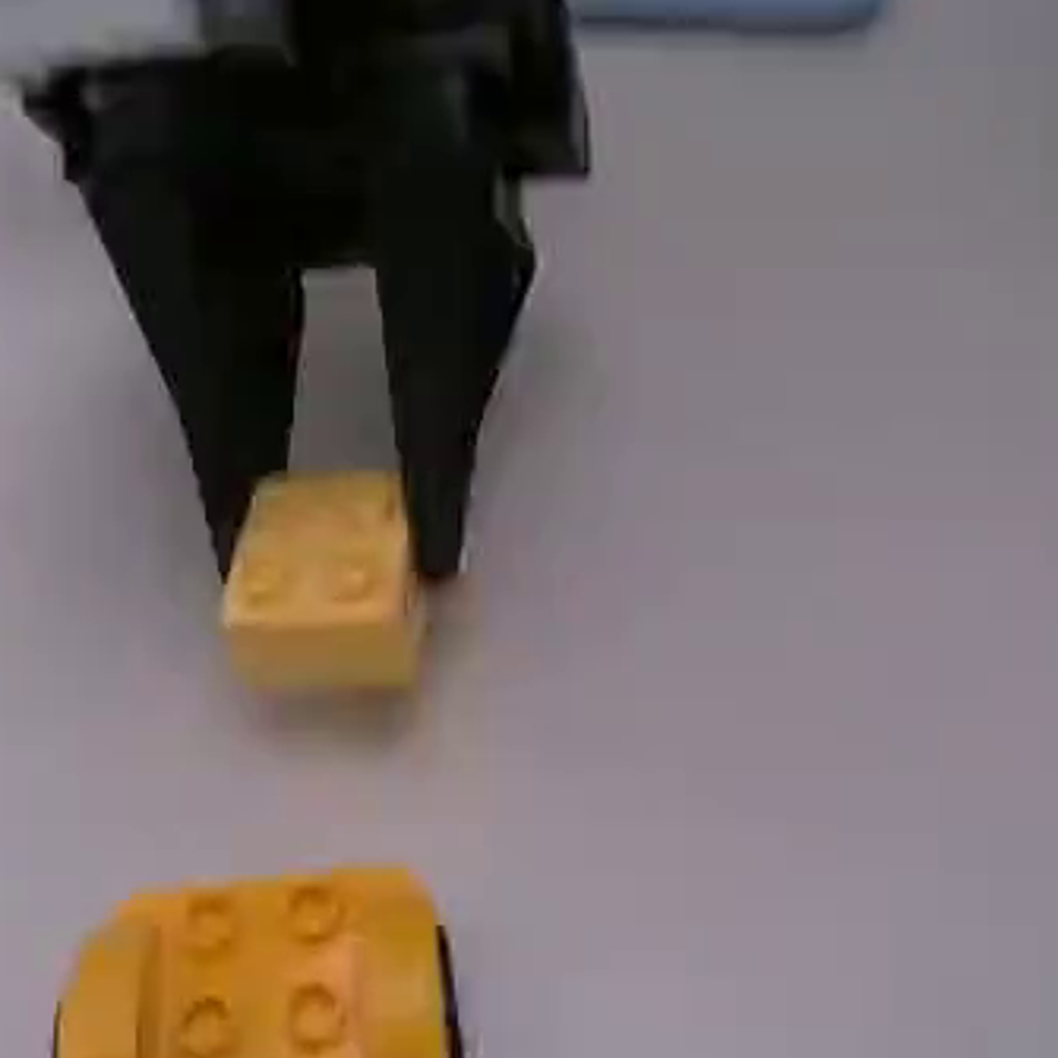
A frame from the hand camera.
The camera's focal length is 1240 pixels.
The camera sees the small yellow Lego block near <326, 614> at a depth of 9 in.
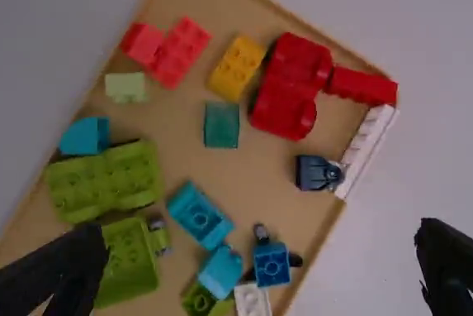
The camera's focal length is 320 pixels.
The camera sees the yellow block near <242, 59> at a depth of 12 in.
